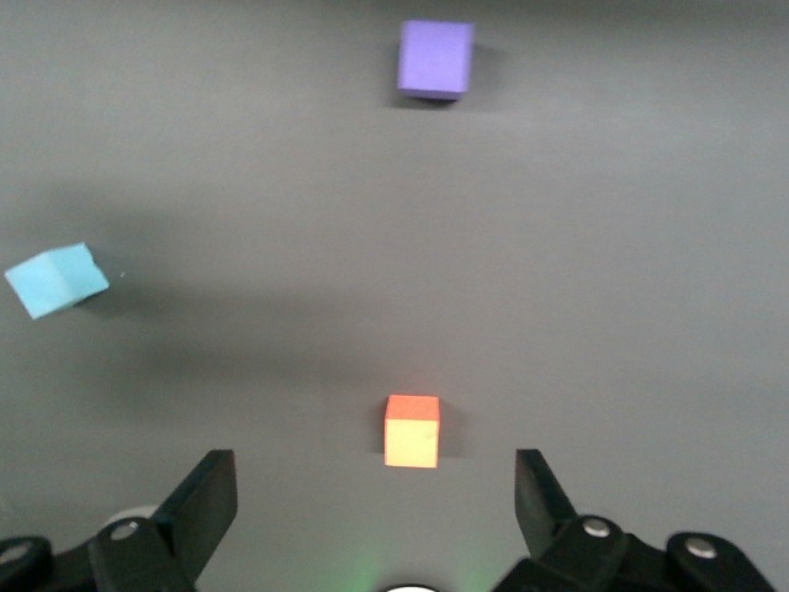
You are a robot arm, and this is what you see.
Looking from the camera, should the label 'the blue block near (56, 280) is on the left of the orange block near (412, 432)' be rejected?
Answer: no
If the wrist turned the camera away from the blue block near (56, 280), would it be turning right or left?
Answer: right
